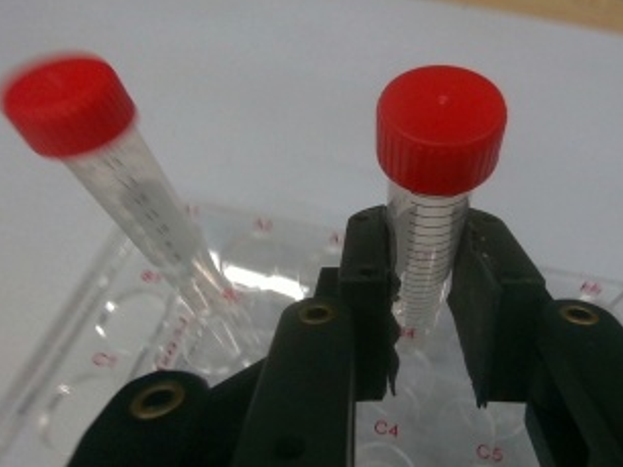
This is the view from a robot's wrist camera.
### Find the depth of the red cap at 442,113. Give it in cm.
It's roughly 5.7 cm from the lens.

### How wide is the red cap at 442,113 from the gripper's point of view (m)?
Just about 0.016 m.

